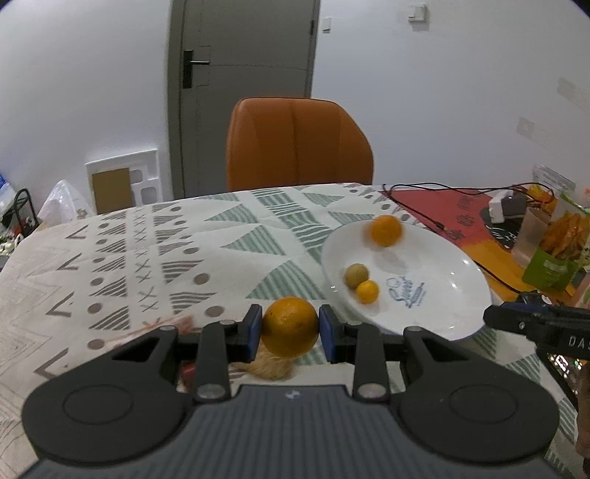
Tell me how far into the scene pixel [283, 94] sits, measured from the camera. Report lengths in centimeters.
151.6 cm.
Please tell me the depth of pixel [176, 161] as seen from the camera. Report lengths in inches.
58.0 in.
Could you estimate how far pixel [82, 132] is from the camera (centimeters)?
111.0 cm.
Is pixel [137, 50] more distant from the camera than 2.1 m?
No.
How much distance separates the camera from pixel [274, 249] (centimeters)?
34.0 cm.
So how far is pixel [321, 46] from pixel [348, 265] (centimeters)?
162.0 cm.
